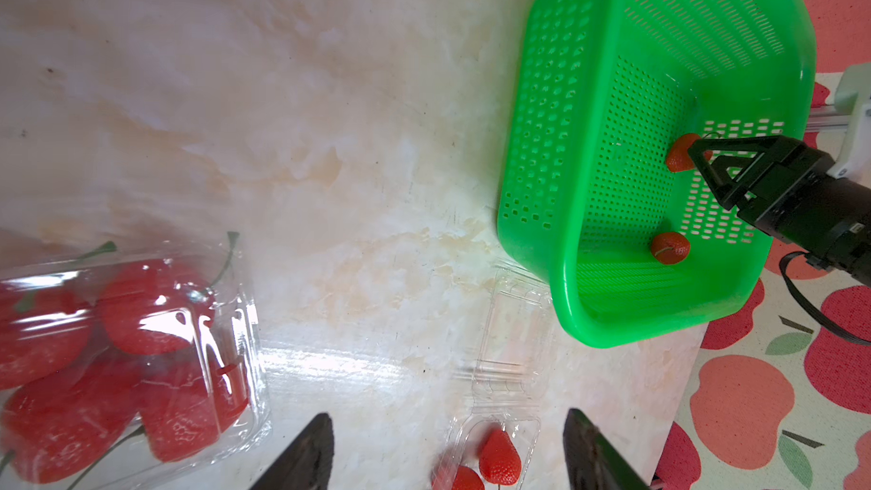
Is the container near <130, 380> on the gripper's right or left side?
Left
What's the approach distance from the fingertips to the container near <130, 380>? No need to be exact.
0.03 metres
